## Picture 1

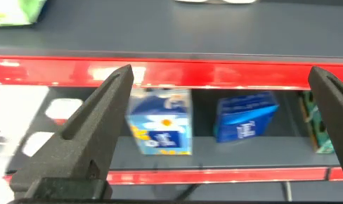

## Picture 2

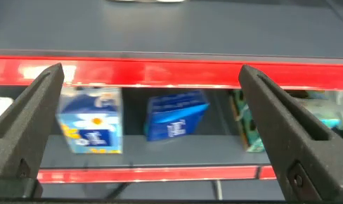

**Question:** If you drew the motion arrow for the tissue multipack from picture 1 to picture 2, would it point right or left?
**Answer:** left

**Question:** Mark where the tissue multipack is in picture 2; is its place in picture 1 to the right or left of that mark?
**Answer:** right

